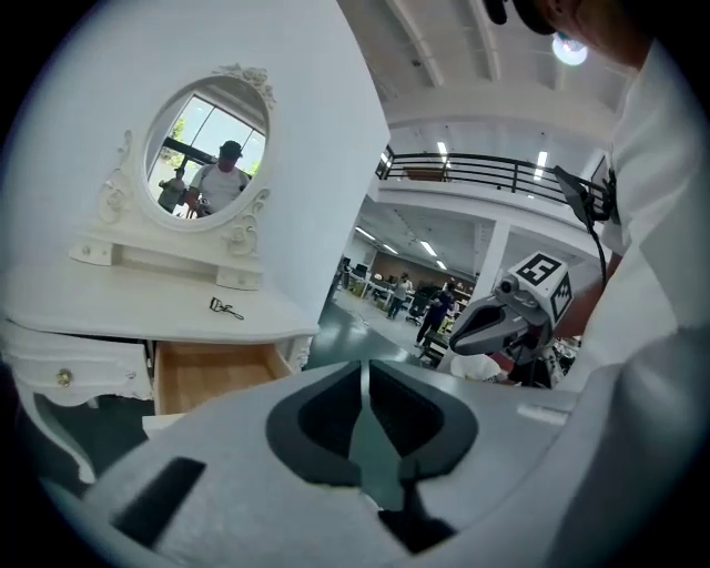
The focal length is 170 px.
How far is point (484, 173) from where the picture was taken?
2187 millimetres

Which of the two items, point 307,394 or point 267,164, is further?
point 267,164

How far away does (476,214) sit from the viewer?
6.993 ft

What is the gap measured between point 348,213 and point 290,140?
1.846 ft

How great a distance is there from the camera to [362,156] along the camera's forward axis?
95.3 centimetres

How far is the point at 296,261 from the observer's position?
0.90m

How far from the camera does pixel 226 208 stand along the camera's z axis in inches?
20.58

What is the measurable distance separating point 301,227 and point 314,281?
0.35 m

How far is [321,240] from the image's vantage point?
979 millimetres

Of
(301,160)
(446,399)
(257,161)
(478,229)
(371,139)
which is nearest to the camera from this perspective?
(446,399)

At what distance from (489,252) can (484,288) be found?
53.4 centimetres

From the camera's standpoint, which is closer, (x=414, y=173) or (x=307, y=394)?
(x=307, y=394)

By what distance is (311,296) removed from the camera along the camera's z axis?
107.8cm

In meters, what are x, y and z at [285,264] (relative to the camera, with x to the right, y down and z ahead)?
(-0.386, -0.097, 0.853)

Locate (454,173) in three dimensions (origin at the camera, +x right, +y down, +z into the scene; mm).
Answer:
(1800, -2039, 2546)

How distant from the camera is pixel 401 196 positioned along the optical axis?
9.492 ft

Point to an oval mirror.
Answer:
(211, 150)

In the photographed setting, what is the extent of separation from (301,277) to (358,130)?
3.281 ft
